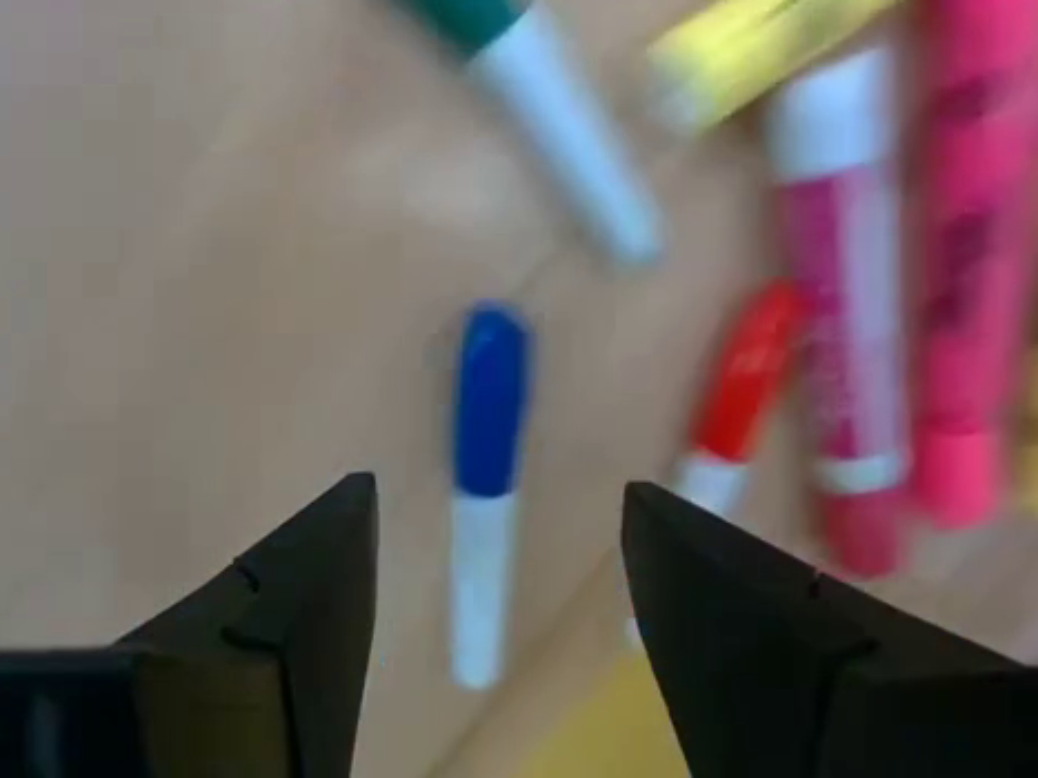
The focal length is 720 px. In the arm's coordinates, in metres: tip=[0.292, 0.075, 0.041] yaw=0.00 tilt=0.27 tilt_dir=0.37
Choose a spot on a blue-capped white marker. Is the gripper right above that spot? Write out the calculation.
Blue-capped white marker: at (483, 501)
Where the gripper would land: (454, 441)
Gap right in the image ≈ 0.006 m
Gap up in the image ≈ -0.013 m
Image right, in the arm's axes = (cos(yaw), sin(yaw)) = (cos(0.00), sin(0.00)) = (1.000, 0.000)
Image up, in the arm's axes = (-sin(yaw), cos(yaw)) = (0.000, 1.000)
Move = gap right × image right + gap up × image up = 0.006 × (1.000, 0.000) + (-0.013) × (0.000, 1.000) = (0.006, -0.013) m
Goal = tip + move = (0.292, 0.075) + (0.006, -0.013) = (0.298, 0.062) m
Distance to move = √(0.006² + (-0.013)²) = 0.014 m
Lined up (within 0.02 m)? 0.014 < 0.02, so yes
